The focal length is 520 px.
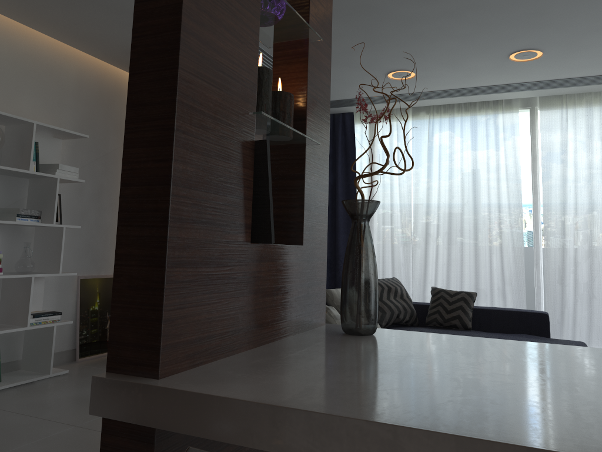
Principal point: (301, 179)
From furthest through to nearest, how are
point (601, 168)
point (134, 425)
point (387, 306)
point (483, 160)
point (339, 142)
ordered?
point (339, 142) > point (483, 160) > point (601, 168) > point (387, 306) > point (134, 425)

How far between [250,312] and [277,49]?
0.74 m

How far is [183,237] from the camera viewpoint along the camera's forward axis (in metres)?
0.88

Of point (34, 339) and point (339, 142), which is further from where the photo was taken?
point (339, 142)

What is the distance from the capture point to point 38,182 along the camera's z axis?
3915mm

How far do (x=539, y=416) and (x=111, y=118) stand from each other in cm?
467

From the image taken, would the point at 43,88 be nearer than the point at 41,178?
No

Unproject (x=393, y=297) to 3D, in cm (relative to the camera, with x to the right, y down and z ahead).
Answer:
(83, 106, 466)

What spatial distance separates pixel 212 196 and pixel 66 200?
12.4 ft

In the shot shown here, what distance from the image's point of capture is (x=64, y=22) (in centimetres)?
377

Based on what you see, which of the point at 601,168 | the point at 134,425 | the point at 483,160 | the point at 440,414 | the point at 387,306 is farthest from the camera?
the point at 483,160

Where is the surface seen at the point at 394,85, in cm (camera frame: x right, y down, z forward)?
(89, -90, 495)

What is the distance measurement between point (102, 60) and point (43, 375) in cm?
257

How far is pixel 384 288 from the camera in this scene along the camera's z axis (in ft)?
15.3

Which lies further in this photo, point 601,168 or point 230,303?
point 601,168

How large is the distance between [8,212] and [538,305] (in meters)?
4.72

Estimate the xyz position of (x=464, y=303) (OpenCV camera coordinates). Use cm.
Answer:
(144, 110, 458)

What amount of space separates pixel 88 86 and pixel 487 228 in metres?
4.06

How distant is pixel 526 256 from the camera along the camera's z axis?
522 centimetres

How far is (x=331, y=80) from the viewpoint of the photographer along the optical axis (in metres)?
4.87

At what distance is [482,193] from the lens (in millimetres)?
5405

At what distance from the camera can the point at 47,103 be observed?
4.15 m

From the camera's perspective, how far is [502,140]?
5.38 m
